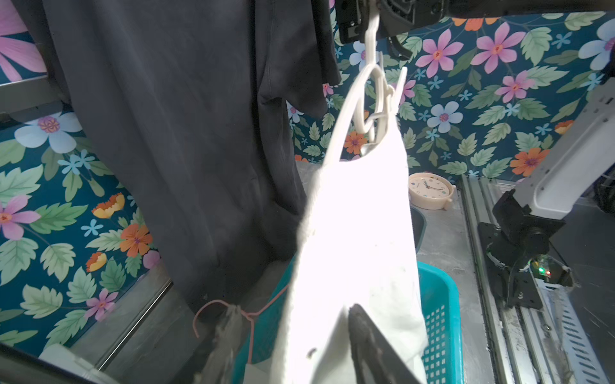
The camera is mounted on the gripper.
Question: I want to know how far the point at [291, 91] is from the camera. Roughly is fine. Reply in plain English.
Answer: I'd say 13 inches.

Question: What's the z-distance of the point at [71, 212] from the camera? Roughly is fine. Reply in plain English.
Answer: Its depth is about 16 inches.

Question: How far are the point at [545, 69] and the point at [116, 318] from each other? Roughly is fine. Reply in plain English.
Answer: roughly 44 inches

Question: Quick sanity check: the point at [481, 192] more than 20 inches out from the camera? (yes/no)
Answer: Yes

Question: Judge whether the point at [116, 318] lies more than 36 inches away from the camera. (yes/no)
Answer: No

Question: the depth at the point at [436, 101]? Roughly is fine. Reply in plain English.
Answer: Estimated at 25 inches.

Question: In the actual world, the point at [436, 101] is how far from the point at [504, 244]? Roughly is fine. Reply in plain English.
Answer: Somewhere around 16 inches.

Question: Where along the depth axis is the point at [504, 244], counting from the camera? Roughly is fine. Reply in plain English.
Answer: Close to 17 inches.

